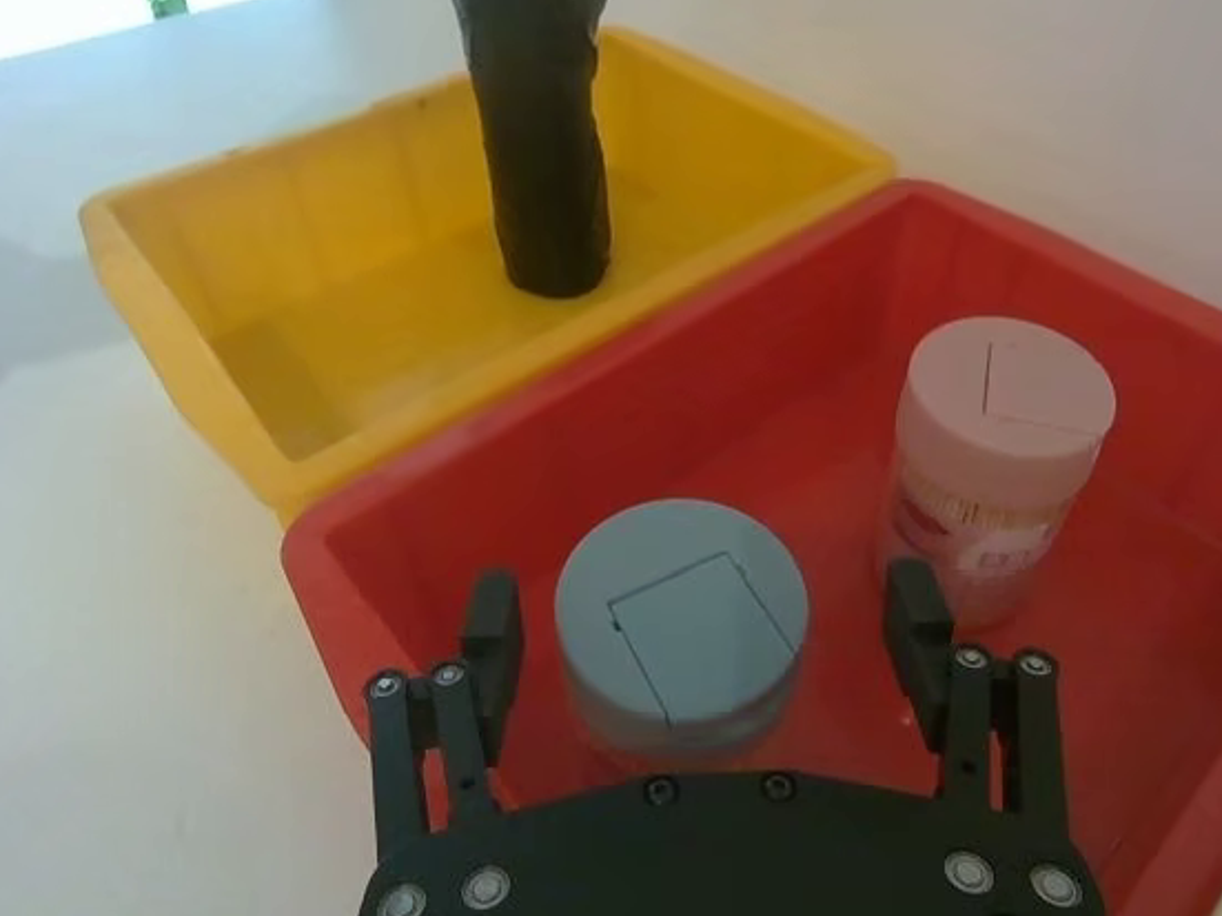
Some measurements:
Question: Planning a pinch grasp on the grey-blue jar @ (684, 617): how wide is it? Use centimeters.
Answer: About 5 cm across.

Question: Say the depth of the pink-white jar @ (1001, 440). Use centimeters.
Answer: The depth is 20 cm.

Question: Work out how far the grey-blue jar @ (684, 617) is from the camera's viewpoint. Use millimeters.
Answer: About 169 mm from the camera.

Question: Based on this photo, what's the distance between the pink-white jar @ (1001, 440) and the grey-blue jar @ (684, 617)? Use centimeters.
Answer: Approximately 9 cm.

